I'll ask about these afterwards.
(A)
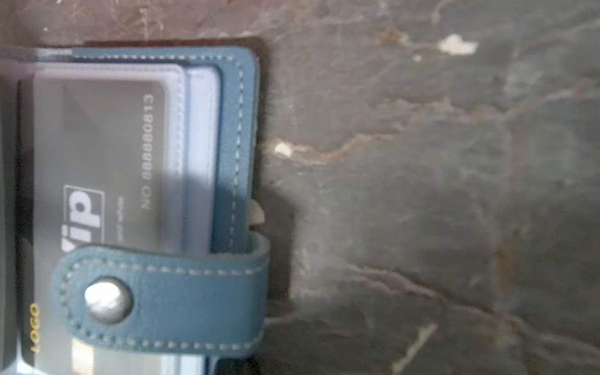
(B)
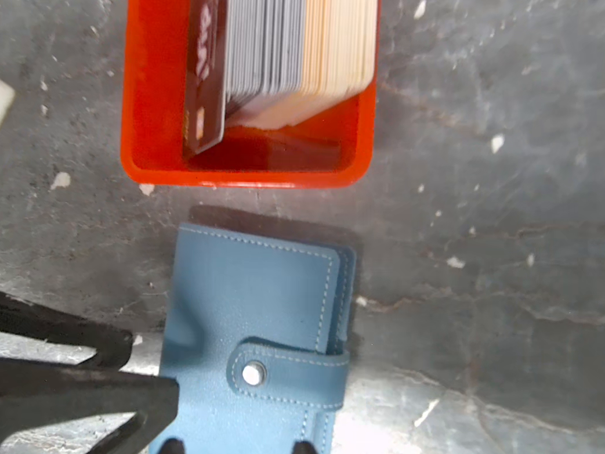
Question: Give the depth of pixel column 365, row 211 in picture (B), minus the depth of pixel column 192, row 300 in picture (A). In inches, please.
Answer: 4.0 inches

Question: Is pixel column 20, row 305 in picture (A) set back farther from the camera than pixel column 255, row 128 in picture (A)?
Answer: yes

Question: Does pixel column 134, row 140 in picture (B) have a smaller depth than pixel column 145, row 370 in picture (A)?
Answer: no

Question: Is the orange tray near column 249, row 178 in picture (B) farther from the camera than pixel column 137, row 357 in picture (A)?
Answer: yes

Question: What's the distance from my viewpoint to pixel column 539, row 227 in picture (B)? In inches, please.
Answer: 6.7 inches

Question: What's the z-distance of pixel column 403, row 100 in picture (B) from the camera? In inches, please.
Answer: 7.0 inches

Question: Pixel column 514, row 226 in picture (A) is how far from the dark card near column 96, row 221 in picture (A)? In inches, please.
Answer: 3.9 inches

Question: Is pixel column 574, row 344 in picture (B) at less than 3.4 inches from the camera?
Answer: no

